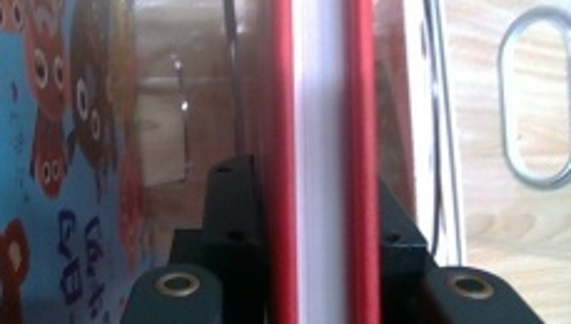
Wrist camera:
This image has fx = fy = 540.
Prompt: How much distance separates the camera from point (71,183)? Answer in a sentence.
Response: Point (71,183) has a depth from the camera of 13.6 cm.

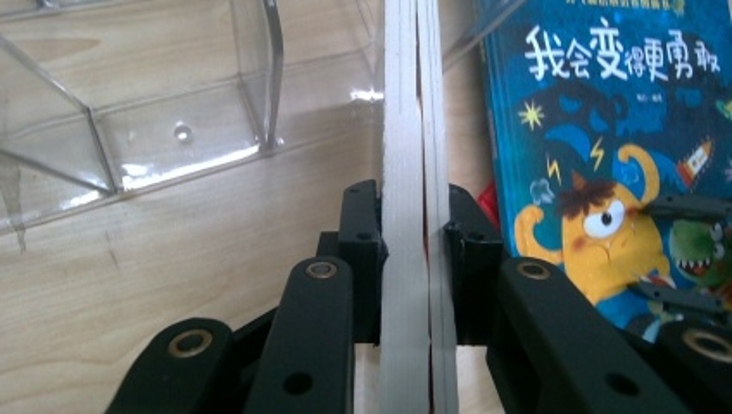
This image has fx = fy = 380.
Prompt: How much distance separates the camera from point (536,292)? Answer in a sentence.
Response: Point (536,292) has a depth from the camera of 6.8 cm.

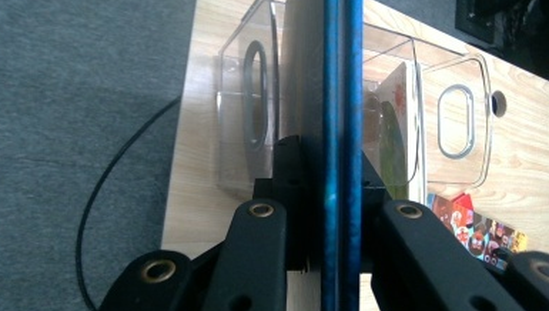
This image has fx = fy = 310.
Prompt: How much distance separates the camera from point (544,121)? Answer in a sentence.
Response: Point (544,121) has a depth from the camera of 62.0 cm.

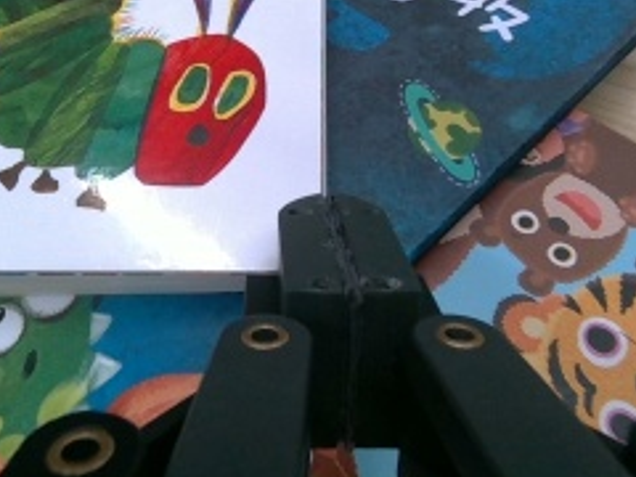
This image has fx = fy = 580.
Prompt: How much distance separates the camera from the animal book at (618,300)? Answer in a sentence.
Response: The animal book at (618,300) has a depth from the camera of 11.7 cm.

